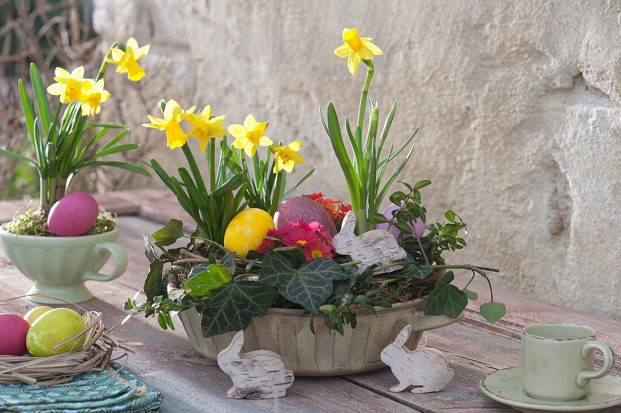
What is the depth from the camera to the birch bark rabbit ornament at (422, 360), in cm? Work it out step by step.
Edge pixels: (388, 344), (438, 391)
Actual span parallel to the image plane ≈ 6.2 cm
Apparent span = √((438 - 388)² + (391 - 344)²) = 69 px
Focal length ≈ 1970 px
Distance = focal length × actual span / apparent span = 1970 × 6.2 / 69 = 177.0 cm
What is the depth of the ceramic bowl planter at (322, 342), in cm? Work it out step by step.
Edge pixels: (183, 327), (463, 314)
Actual span parallel to the image plane ≈ 25.5 cm
Apparent span = √((463 - 183)² + (327 - 314)²) = 280 px
Distance = focal length × actual span / apparent span = 1970 × 25.5 / 280 = 179.4 cm
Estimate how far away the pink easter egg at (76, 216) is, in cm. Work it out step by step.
Edge pixels: (48, 214), (98, 214)
Actual span parallel to the image plane ≈ 5.1 cm
Apparent span = 98 - 48 = 50 px
Distance = focal length × actual span / apparent span = 1970 × 5.1 / 50 = 200.9 cm
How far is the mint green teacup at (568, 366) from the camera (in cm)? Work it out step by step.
Edge pixels: (521, 360), (614, 360)
Actual span parallel to the image plane ≈ 8.2 cm
Apparent span = 614 - 521 = 93 px
Distance = focal length × actual span / apparent span = 1970 × 8.2 / 93 = 173.7 cm
